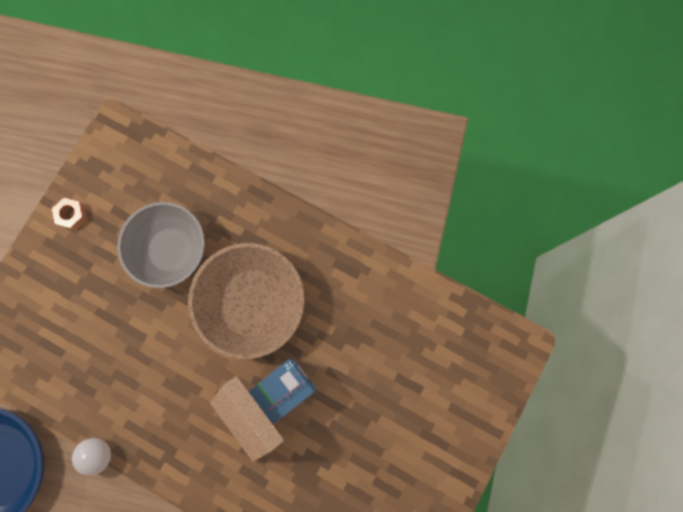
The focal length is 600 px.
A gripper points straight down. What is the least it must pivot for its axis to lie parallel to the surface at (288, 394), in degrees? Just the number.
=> 90
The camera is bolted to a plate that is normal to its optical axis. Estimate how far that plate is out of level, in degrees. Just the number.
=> 9
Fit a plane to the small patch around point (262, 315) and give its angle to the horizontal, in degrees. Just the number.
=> 0
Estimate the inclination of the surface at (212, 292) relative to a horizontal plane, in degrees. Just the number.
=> 58
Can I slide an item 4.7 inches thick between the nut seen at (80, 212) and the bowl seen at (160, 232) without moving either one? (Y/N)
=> N
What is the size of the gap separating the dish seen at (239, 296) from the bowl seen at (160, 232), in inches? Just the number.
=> 0.2
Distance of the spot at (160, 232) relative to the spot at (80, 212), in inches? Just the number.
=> 3.8
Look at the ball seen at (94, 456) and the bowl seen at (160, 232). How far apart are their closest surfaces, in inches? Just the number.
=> 7.1
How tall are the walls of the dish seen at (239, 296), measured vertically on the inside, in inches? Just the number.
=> 1.6
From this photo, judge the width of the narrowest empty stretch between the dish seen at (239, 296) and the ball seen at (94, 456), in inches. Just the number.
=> 6.4
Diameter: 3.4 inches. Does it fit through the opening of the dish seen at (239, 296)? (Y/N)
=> Y
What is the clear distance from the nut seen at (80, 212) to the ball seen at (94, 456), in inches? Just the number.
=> 9.8
